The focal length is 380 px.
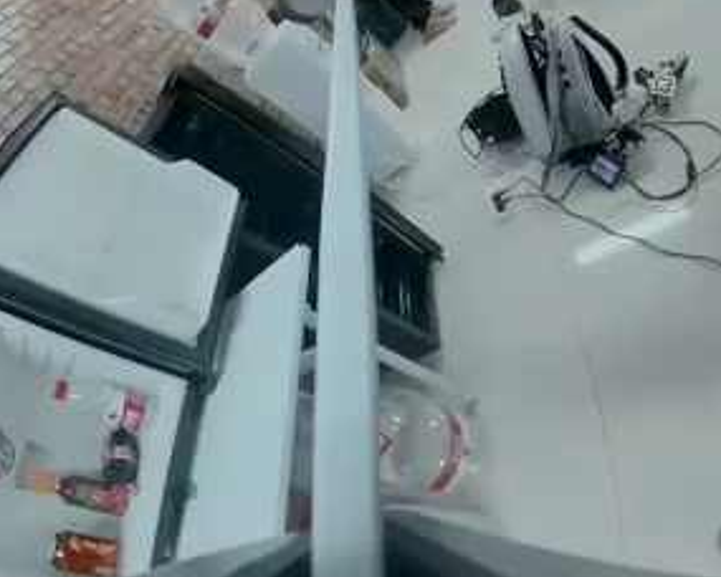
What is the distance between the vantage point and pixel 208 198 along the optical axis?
686 millimetres

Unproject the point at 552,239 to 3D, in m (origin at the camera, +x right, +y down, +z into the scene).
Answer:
(0.566, -0.151, 1.078)

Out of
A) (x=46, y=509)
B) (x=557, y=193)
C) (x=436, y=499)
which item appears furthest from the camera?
(x=557, y=193)

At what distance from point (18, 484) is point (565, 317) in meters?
1.247

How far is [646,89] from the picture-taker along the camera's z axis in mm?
986

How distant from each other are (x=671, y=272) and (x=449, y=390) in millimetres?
622

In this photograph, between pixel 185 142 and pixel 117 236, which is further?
pixel 185 142

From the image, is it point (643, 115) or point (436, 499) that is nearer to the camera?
point (436, 499)

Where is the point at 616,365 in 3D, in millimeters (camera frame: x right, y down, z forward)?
(602, 169, 804)

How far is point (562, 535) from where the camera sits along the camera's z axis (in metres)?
0.705

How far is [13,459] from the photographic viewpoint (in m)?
0.451

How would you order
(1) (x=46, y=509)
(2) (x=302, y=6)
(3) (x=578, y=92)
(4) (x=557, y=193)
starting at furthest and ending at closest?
1. (4) (x=557, y=193)
2. (3) (x=578, y=92)
3. (1) (x=46, y=509)
4. (2) (x=302, y=6)

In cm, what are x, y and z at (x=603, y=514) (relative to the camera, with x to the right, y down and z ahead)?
(53.4, 47.0, 67.0)

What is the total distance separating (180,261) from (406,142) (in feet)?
4.496

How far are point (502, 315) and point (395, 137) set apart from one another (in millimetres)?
985

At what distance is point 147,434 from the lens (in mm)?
571

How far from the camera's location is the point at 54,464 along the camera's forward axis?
49.9 cm

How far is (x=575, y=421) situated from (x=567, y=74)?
88.9 centimetres

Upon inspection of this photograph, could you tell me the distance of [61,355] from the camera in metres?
0.485

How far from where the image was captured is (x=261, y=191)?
101.2 cm

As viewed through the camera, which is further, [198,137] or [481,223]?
[481,223]

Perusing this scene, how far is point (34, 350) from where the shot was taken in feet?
1.542

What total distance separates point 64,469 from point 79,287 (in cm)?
34.7
